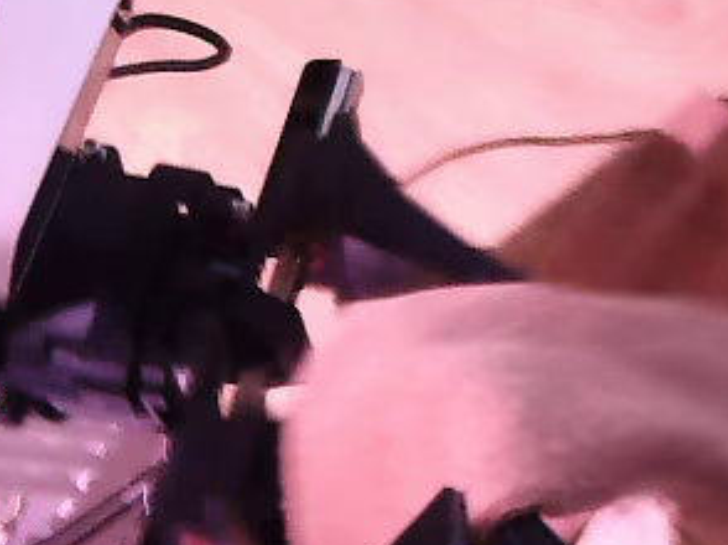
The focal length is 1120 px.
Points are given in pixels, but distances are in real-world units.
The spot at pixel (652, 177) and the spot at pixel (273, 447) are 23.1 centimetres apart.
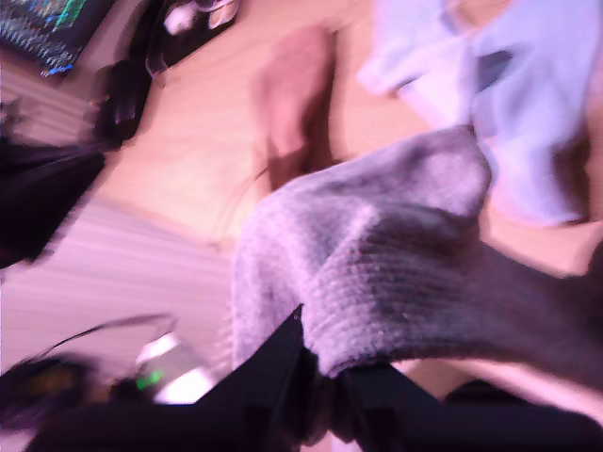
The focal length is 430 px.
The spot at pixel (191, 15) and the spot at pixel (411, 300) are 75.0 centimetres apart.
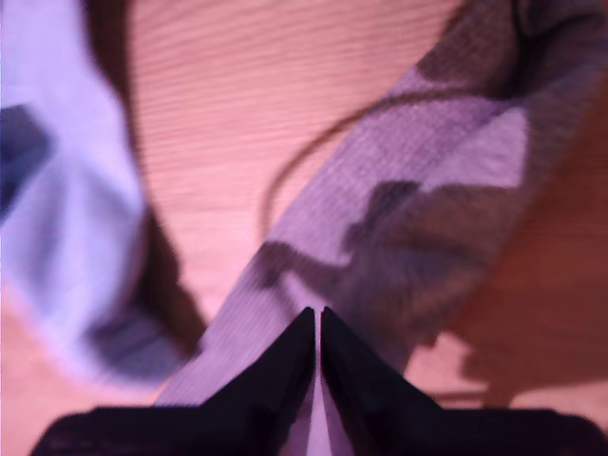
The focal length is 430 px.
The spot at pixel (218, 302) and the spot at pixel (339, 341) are 9.4 centimetres apart.
